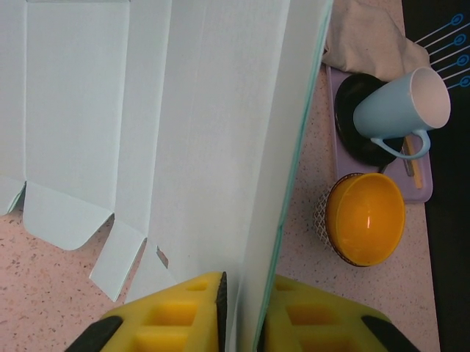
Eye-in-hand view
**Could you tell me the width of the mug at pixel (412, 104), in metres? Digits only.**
0.092

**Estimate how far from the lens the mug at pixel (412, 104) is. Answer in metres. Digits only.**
0.350

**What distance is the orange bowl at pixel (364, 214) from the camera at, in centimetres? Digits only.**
37.7

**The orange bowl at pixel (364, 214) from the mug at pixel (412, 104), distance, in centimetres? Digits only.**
14.9

